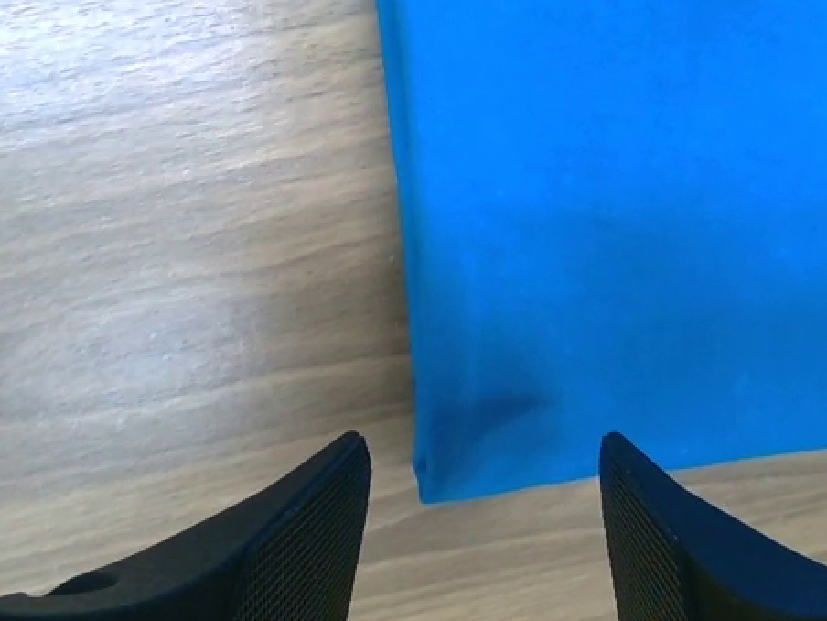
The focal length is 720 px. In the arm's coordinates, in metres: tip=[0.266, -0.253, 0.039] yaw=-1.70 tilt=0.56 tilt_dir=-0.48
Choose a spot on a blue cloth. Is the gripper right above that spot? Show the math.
Blue cloth: at (743, 173)
Where the gripper would land: (469, 406)
Error right in the picture: about 0.063 m
Error up in the picture: about 0.051 m
Picture right, in the arm's axes = (cos(yaw), sin(yaw)) = (cos(-1.70), sin(-1.70)) = (-0.129, -0.992)
Picture up, in the arm's axes = (-sin(yaw), cos(yaw)) = (0.992, -0.129)
Move = error right * picture right + error up * picture up = 0.063 * (-0.129, -0.992) + 0.051 * (0.992, -0.129) = (0.042, -0.069) m
Target = tip + move = (0.266, -0.253) + (0.042, -0.069) = (0.308, -0.322) m
Length of the move = sqrt(0.042^2 + (-0.069)^2) = 0.081 m
Lined up (within 0.02 m)? 0.081 >= 0.02, so no
